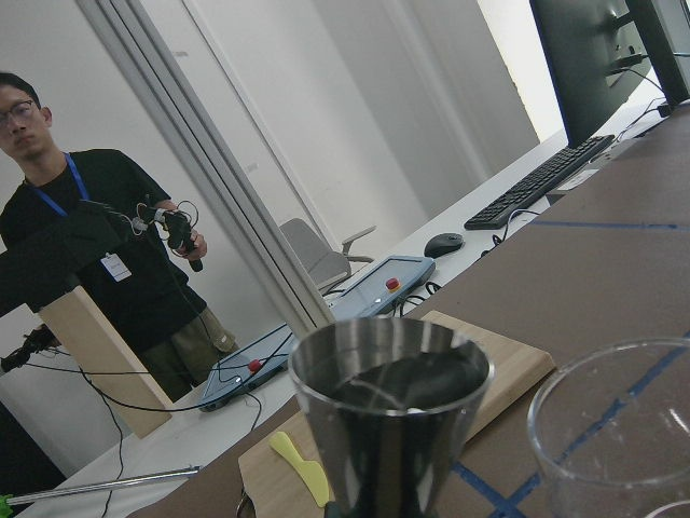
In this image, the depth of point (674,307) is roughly 0.475 m.
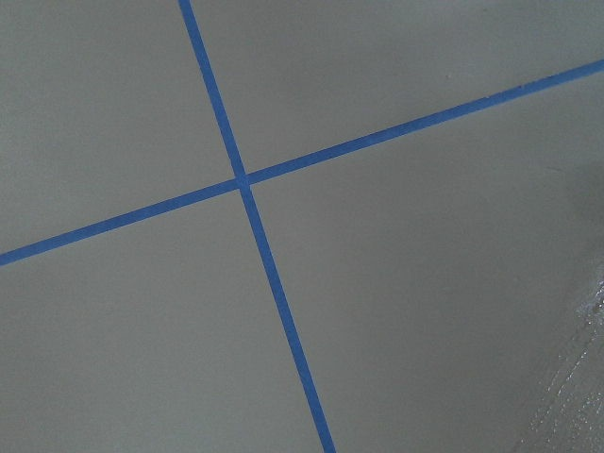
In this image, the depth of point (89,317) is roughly 0.394 m.
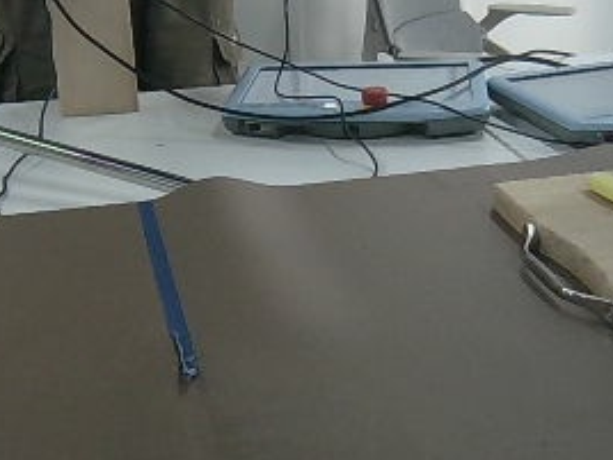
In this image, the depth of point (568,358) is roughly 0.499 m.
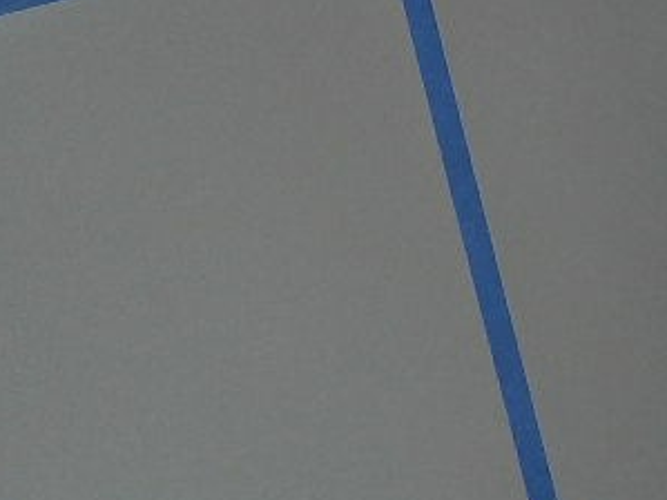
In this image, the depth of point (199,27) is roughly 0.377 m.
